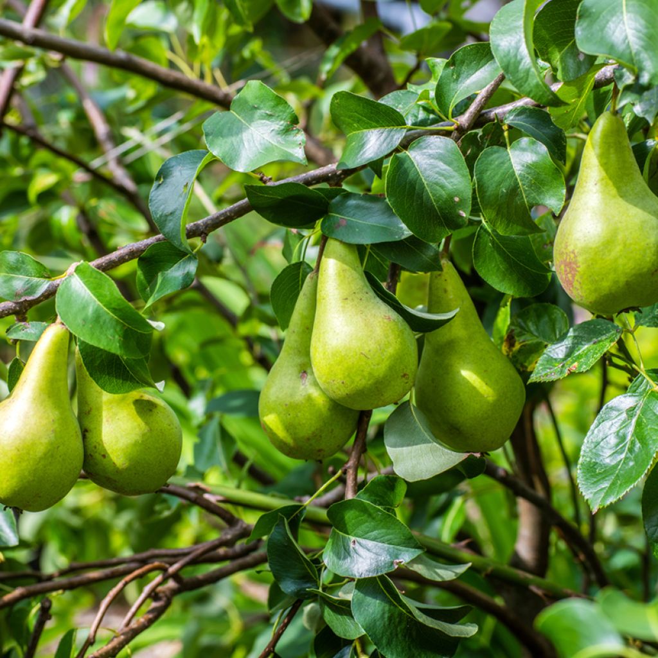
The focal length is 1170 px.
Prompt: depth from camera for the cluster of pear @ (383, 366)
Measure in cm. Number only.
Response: 60.9

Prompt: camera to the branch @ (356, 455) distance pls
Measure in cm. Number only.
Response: 64.9

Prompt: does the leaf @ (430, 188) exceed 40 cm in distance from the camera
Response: yes

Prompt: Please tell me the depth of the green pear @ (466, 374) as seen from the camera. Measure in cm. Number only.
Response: 64.4

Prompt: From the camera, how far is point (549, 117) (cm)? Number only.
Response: 64.5

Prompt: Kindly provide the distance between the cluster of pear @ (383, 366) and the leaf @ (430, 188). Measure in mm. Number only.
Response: 101

